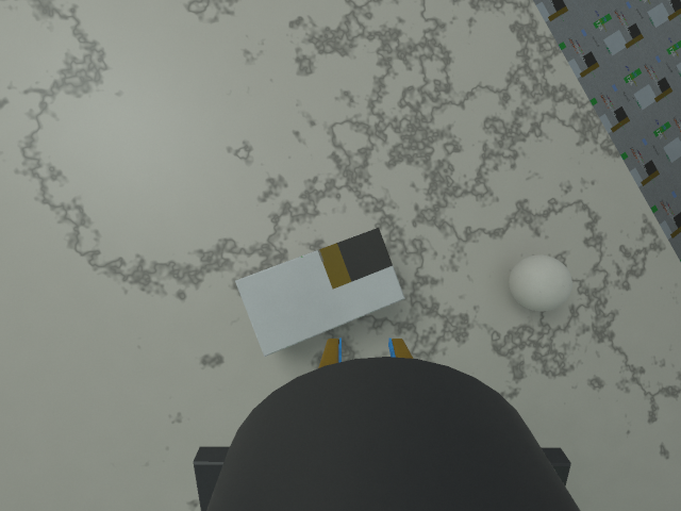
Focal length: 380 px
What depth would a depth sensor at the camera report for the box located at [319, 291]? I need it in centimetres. 23.0 cm.
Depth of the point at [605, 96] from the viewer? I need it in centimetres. 136.3 cm.
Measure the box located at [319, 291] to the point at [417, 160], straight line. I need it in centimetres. 13.8 cm.
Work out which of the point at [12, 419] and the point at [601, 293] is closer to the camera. The point at [12, 419].
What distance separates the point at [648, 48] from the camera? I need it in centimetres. 139.9 cm.
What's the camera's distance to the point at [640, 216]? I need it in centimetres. 32.9 cm.
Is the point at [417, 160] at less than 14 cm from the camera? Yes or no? No.
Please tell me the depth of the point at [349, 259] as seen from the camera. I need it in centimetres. 23.3 cm.
